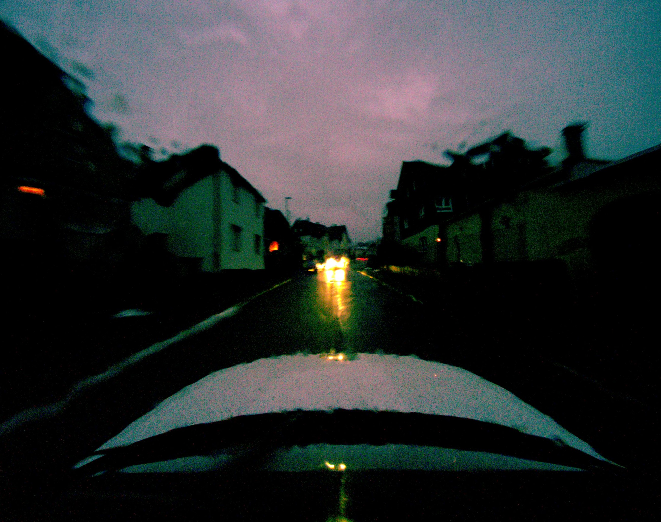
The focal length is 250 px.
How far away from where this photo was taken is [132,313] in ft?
22.1

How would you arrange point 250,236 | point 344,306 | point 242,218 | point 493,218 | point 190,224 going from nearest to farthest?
point 344,306
point 493,218
point 190,224
point 242,218
point 250,236

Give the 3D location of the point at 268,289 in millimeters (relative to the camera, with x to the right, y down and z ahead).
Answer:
(-3359, 1482, 12494)

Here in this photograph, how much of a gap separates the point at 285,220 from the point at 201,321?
31.8m

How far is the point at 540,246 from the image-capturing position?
8629mm

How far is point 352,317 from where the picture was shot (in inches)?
258

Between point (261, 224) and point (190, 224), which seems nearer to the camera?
point (190, 224)

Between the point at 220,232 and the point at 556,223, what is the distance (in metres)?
12.6

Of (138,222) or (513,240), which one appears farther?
(138,222)

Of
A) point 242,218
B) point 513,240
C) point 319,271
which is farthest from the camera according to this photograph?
point 319,271

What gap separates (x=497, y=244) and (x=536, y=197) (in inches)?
107

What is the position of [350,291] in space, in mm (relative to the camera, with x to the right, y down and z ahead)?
(734, 1504, 11877)

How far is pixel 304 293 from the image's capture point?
11.2 metres

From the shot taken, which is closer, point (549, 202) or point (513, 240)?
point (549, 202)

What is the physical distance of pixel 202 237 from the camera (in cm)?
1192

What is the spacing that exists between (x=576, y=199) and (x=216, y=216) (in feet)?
43.1

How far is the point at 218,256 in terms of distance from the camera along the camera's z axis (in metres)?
11.5

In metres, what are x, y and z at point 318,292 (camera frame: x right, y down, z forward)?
(-0.79, 1.53, 11.45)

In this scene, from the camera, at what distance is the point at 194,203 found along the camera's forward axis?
1216cm

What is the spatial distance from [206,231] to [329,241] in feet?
182

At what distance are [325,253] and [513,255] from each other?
56218mm

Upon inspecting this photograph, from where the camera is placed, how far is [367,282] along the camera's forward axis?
15768 millimetres

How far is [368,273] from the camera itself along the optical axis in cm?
2511
